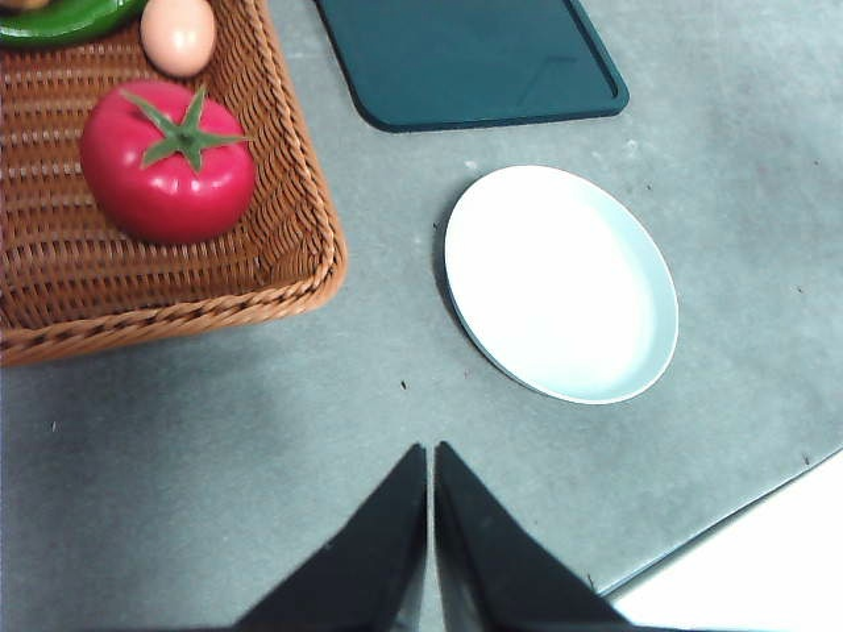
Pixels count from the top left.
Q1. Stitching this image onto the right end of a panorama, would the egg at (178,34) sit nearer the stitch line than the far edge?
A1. yes

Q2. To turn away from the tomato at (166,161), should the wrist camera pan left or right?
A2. right

